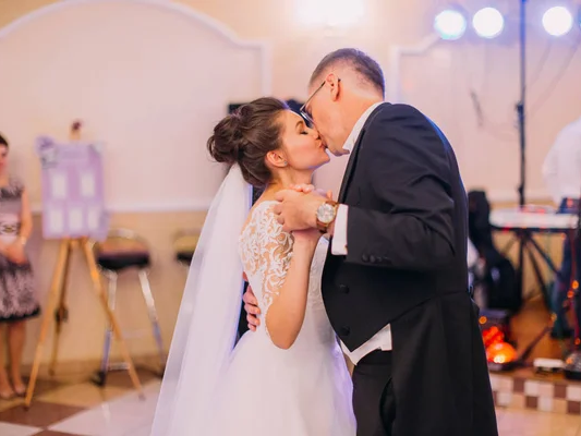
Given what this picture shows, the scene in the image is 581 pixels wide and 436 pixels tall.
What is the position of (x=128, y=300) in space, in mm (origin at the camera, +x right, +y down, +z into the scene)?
(-1146, 581, 5332)

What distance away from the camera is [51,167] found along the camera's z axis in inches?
183

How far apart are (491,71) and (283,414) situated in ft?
16.1

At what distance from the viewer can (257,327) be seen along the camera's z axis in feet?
7.01

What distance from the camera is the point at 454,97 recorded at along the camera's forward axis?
20.3 feet

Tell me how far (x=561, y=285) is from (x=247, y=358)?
3625 millimetres

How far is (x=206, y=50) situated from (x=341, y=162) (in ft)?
4.11

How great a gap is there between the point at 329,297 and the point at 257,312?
387mm

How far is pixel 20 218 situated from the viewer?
15.7 ft

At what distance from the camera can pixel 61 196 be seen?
467cm

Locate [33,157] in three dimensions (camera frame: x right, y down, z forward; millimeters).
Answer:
(-1739, -409, 5113)

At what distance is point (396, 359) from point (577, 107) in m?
5.27

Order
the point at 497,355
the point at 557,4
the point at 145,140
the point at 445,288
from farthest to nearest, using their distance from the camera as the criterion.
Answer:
the point at 557,4 > the point at 145,140 > the point at 497,355 > the point at 445,288

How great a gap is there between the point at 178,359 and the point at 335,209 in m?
0.99

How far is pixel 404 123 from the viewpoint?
1.64 metres

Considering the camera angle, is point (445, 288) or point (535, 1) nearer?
point (445, 288)

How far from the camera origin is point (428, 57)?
238 inches

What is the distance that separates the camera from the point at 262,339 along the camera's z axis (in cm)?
212

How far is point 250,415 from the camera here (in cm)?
205

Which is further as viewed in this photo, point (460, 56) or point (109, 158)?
point (460, 56)

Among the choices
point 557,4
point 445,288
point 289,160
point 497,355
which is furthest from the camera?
point 557,4

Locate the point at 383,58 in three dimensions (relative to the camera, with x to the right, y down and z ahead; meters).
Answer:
(0.72, -1.24, 5.84)

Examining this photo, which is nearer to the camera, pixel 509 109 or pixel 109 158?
pixel 109 158
